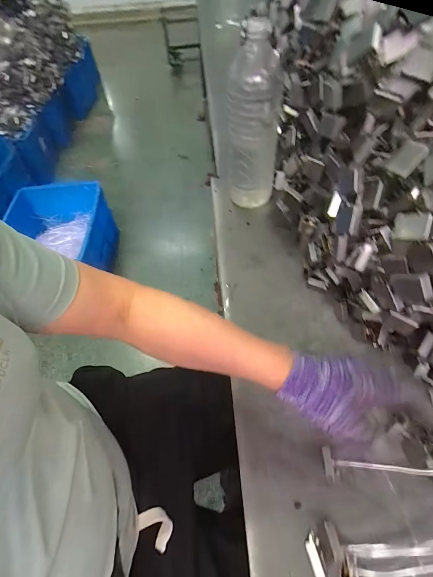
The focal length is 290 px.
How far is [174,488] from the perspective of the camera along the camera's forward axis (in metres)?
0.461

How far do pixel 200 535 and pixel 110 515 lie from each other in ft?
0.683

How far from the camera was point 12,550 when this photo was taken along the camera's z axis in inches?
7.81

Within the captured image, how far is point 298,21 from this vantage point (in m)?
0.469

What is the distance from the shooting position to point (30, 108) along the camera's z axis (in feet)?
6.378

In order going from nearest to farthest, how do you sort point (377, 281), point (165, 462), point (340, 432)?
point (340, 432) < point (377, 281) < point (165, 462)

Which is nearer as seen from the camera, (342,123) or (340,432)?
(340,432)

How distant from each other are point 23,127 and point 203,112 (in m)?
1.256

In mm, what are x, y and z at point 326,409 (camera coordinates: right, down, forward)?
(104, 115, 274)

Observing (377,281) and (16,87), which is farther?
(16,87)

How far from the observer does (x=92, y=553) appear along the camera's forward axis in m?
0.252

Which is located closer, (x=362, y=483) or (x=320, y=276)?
(x=362, y=483)

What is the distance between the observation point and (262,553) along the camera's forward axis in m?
0.337

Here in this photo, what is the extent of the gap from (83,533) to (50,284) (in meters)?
0.218

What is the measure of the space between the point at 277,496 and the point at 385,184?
40.3 cm

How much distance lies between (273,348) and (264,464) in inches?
7.24

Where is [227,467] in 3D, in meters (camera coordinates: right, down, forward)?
(0.017, 0.290, 0.469)

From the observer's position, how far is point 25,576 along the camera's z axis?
0.201 metres

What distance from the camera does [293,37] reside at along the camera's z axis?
1.629ft

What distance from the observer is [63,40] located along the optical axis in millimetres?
2105

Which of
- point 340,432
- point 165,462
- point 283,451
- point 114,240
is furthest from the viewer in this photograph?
point 114,240

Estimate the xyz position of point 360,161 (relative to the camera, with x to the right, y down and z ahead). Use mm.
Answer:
(170, -150, 342)

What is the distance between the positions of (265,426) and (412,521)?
194mm
